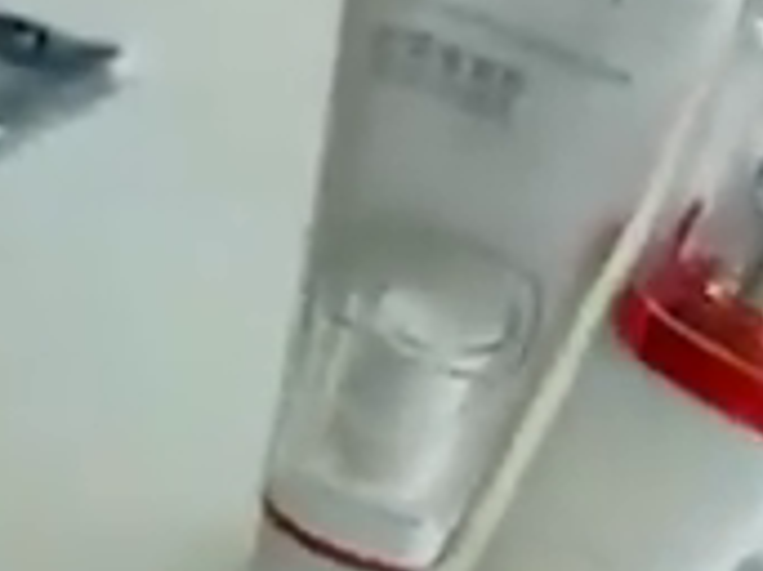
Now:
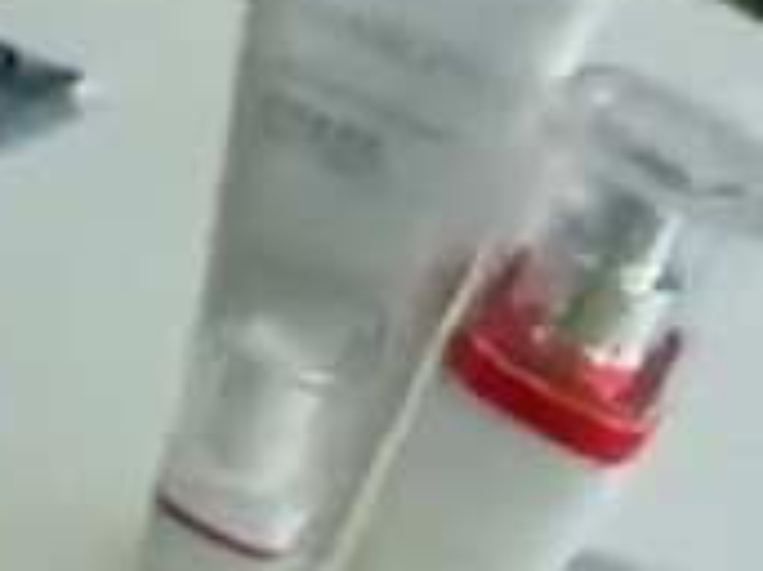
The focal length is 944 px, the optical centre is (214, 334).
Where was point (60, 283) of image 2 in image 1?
[112, 271]
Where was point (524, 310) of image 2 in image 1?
[698, 270]
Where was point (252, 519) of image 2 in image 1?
[389, 533]
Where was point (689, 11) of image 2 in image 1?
out of view
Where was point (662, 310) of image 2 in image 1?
out of view
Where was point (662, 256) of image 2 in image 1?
out of view
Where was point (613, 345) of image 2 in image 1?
out of view
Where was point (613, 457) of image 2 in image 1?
out of view
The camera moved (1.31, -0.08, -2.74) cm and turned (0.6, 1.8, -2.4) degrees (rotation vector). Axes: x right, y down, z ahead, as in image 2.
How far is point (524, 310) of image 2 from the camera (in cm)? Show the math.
In image 1: (698, 270)
Lens distortion: too large to triangulate
Depth ≈ 14.7 cm
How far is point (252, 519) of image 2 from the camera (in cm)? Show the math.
In image 1: (389, 533)
Lens distortion: small
Corrected for the turn = (389, 533) rotated by (-0.6, -1.8, 2.4) degrees = (350, 549)
Disparity in x = 350 - 252 = 98 px
Pixels from centre = 350 - 214 = 136 px
Depth = (focal length × move right - pixels from centre × move ahead) / disparity = (944 × 1.31 - 136 × (-2.74)) / 98 = (1236.64 - (-372.64)) / 98 = 1609.28 / 98 = 16.4 cm
